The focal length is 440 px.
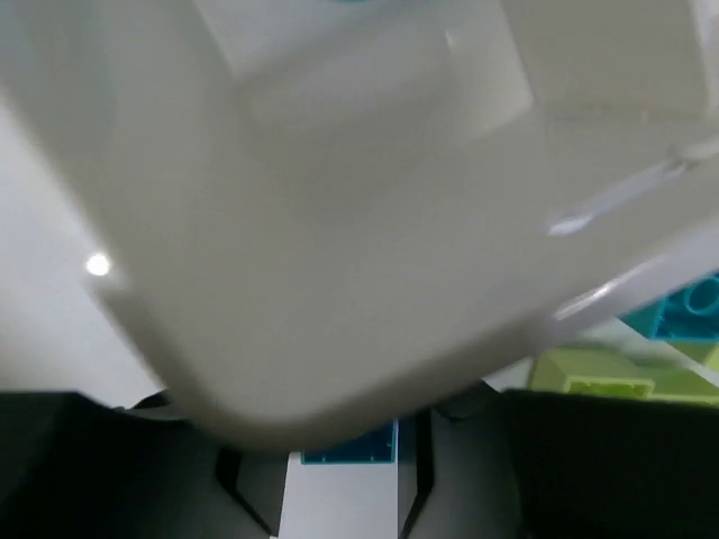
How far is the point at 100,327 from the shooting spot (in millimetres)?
146

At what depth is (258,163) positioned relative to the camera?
131mm

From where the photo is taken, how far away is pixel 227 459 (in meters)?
0.075

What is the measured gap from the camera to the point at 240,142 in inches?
5.03

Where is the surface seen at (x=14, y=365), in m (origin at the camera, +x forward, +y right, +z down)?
(0.148, -0.117, 0.031)

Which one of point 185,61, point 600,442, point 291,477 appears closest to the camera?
point 600,442

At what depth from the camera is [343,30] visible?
123 millimetres

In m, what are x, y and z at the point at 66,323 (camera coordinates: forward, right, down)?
(0.145, -0.097, 0.017)

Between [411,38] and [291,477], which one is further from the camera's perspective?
[291,477]

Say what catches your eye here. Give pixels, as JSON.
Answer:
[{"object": "teal lego", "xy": [351, 444]}]

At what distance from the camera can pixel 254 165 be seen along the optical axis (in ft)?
0.426

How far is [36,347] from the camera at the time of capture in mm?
146

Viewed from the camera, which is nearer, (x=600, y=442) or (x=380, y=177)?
(x=600, y=442)

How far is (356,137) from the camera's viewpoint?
0.434 ft

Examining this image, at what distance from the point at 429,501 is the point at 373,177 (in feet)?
0.305

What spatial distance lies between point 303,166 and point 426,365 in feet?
0.304

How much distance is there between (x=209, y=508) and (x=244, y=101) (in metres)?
0.104

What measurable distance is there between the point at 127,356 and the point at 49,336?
2.5 centimetres
